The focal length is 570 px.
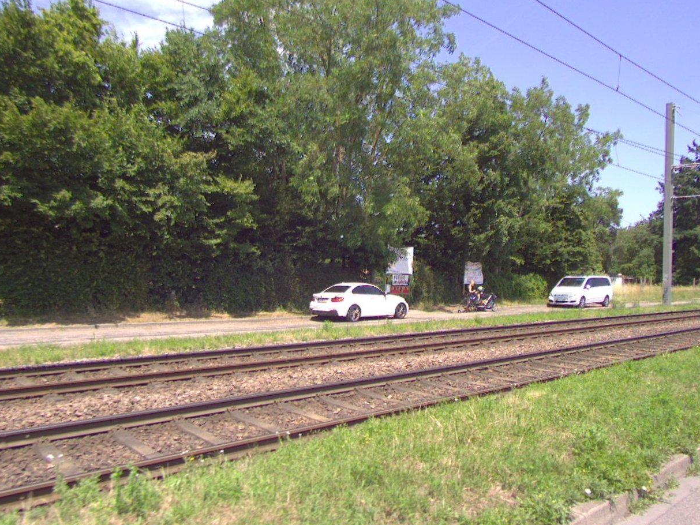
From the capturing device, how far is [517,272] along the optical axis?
1442 inches

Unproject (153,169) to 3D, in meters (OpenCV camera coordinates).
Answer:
(-6.49, -2.94, 18.51)

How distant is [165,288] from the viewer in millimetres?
21023

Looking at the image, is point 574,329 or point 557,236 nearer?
point 574,329

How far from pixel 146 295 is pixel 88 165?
196 inches

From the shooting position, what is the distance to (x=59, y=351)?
9.65m

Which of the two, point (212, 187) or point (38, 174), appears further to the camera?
point (212, 187)

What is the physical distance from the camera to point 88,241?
17899 mm

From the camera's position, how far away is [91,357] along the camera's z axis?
32.1ft

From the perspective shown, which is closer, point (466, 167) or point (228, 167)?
point (228, 167)

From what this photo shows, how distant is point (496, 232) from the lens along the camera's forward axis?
32221mm

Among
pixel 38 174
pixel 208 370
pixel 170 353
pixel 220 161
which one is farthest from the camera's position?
pixel 220 161

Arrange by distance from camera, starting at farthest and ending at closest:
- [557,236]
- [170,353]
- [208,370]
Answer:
[557,236]
[170,353]
[208,370]

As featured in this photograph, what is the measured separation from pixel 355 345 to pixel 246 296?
1018cm

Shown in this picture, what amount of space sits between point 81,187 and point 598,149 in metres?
31.5

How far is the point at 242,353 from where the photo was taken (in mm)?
10998

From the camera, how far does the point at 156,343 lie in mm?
11097

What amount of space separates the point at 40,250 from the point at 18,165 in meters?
2.50

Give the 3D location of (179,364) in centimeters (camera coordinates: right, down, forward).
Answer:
(-300, 172, 979)

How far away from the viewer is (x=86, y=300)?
1796 centimetres

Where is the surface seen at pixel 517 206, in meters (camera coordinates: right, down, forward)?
(10.41, -3.36, 36.99)

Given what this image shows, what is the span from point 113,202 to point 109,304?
3.46m

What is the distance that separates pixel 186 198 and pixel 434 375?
460 inches
